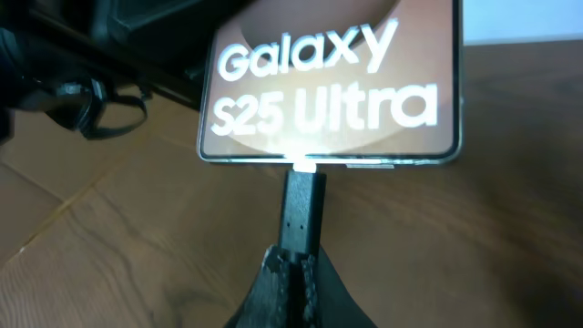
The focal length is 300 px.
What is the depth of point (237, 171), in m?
0.512
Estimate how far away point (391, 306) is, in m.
0.272
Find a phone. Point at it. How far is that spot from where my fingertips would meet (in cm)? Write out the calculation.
Where the fingertips would meet: pixel (288, 271), depth ~ 9.5 cm
Phone: pixel (332, 87), depth ~ 8.3 cm
Ahead = object depth - fingertip depth = 8.3 - 9.5 = -1.2 cm
Right of the fingertips ~ 1.3 cm
Down from the fingertips ~ -5.6 cm
Straight-line distance = sqrt(ahead**2 + right**2 + down**2) = sqrt((-1.2)**2 + 1.3**2 + (-5.6)**2) = 5.9 cm
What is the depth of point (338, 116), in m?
0.081
